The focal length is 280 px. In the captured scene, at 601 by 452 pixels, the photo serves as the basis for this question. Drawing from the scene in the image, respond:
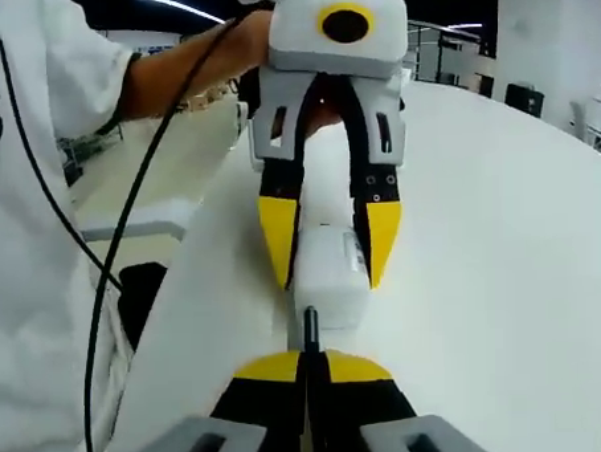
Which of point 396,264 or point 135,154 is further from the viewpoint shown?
point 135,154

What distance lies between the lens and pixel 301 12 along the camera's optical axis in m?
0.100

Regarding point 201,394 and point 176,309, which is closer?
point 201,394

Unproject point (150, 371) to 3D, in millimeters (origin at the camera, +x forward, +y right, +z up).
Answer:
(116, -80, -76)

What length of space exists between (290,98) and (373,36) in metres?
0.057

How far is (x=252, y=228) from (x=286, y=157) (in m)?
0.091

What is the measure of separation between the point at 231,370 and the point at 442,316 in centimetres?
11.9

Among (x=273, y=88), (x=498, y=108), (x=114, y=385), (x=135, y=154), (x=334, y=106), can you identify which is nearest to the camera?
(x=273, y=88)

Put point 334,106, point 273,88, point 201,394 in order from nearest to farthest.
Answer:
point 201,394, point 273,88, point 334,106

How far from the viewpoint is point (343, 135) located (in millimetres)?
423

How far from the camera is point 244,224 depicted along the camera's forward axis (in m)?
0.225

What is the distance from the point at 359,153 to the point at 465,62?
22.512 ft

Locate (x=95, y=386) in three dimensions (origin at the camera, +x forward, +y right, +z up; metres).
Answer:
(0.173, -0.191, -0.146)

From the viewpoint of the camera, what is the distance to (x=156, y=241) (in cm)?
38.1

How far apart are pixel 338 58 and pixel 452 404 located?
6.80 inches

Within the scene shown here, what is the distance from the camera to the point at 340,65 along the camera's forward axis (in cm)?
12.4

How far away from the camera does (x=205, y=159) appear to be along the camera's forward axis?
229.4cm

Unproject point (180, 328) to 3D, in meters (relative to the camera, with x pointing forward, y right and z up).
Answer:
(0.142, -0.069, -0.058)

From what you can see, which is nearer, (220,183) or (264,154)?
(264,154)

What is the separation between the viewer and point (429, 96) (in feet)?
3.019

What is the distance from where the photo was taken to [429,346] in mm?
125

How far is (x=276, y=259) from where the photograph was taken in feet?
0.486

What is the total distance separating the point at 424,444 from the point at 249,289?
13.5 centimetres
